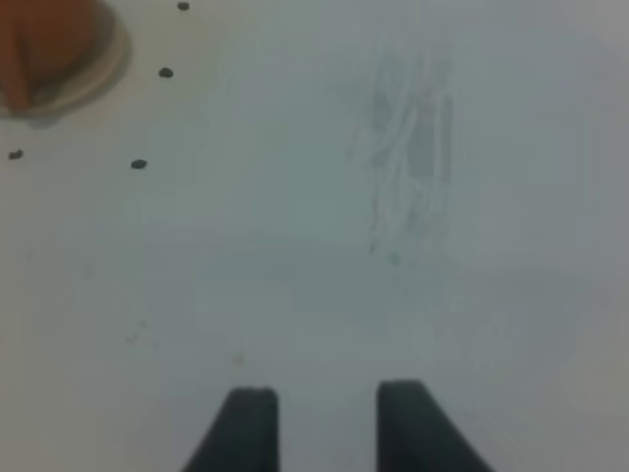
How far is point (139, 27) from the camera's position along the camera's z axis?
1.765 ft

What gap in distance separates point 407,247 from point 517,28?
18.5 cm

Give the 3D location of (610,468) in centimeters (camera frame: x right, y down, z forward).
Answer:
(12.0, 9.4, 37.4)

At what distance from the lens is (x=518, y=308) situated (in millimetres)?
421

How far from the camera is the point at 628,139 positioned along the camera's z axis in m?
0.488

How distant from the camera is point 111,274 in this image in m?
0.428

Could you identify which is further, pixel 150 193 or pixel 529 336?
pixel 150 193

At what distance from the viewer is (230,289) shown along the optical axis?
0.424m

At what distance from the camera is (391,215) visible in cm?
45.3

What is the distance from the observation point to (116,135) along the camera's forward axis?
483mm

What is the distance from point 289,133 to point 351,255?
0.289 ft

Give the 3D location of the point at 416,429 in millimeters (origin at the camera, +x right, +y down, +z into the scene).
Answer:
(11, 22, 102)

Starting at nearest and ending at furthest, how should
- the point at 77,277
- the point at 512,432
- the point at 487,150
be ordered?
the point at 512,432
the point at 77,277
the point at 487,150

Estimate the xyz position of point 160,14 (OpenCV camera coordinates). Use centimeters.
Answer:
(-9.5, -13.8, 54.6)

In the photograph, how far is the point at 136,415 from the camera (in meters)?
0.384

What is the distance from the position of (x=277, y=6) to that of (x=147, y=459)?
302 millimetres

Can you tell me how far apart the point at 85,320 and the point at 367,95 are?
8.05 inches

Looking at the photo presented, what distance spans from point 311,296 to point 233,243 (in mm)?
50

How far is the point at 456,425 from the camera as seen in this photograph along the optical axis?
0.384 m

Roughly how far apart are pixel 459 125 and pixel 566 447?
188 millimetres

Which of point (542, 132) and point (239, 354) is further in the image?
point (542, 132)

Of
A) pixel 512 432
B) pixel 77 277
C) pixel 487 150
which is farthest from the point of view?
pixel 487 150

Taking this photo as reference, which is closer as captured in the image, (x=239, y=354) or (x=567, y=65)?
(x=239, y=354)
